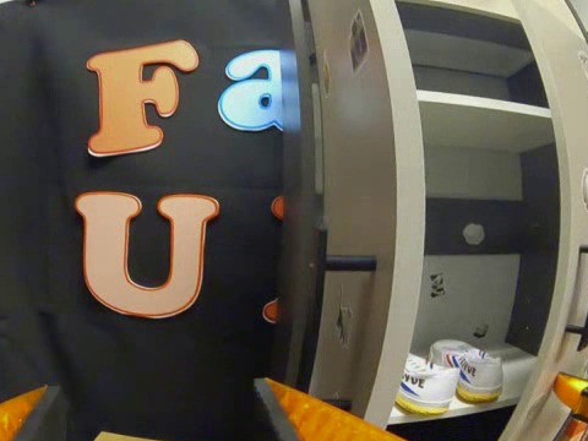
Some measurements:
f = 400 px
<question>between the white shoe cabinet at (x=480, y=120) and the spot at pixel (x=99, y=401) which is further from camera
(1) the spot at pixel (x=99, y=401)
(2) the white shoe cabinet at (x=480, y=120)</question>
<answer>1</answer>
<question>Please compute the straight-line distance between the spot at pixel (x=113, y=373) and the white shoe cabinet at (x=480, y=120).
(1) 72.6 inches
(2) 36.4 inches</question>
<answer>2</answer>
<question>What's the camera depth reading for the spot at pixel (x=113, y=373)?
(1) 30.3 inches
(2) 63.3 inches</question>
<answer>1</answer>
<question>Is the camera more than 50 inches away from the spot at pixel (x=116, y=261)?
(1) No
(2) Yes</question>
<answer>1</answer>
<question>Depth to the spot at pixel (x=53, y=72), please.
(1) 43.2 inches
(2) 29.6 inches</question>
<answer>2</answer>
<question>What depth does the camera see the spot at pixel (x=147, y=338) at?
(1) 21.7 inches
(2) 30.9 inches</question>
<answer>2</answer>
<question>I want to know how far the spot at pixel (x=161, y=9) is from the camera.
(1) 31.8 inches
(2) 51.2 inches
(3) 82.4 inches
(4) 19.7 inches</question>
<answer>1</answer>
